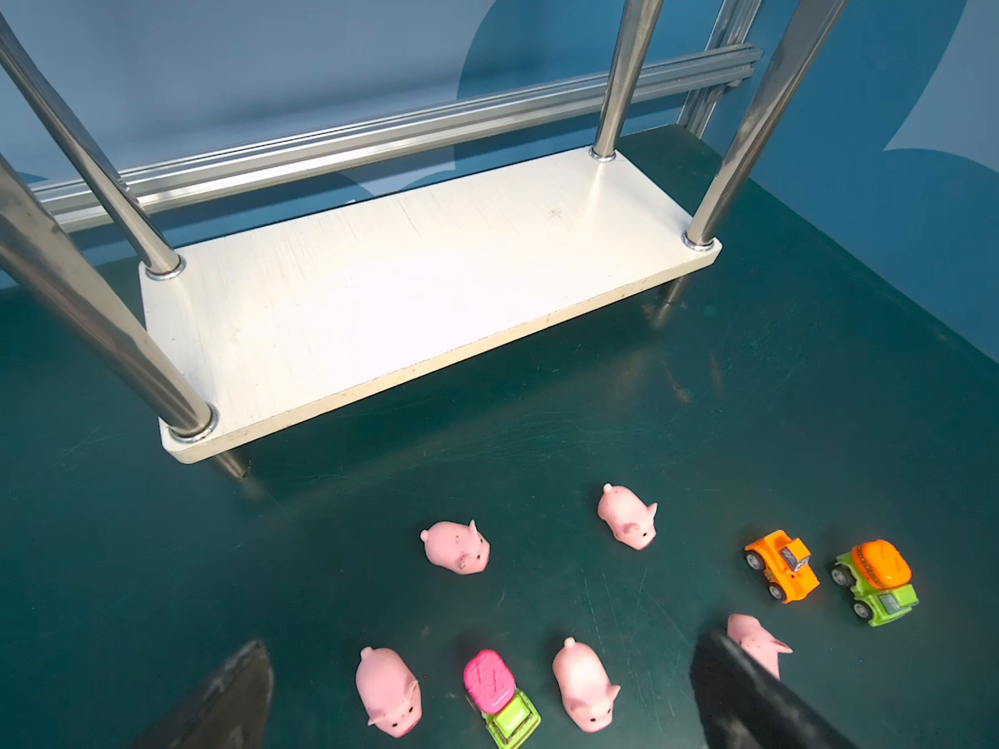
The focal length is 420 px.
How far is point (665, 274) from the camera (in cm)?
39.0
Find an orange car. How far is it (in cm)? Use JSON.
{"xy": [776, 555], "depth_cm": 30.4}
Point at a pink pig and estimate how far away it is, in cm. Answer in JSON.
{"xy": [626, 513], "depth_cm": 31.1}
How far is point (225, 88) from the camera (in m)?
0.393
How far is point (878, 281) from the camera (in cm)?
49.9
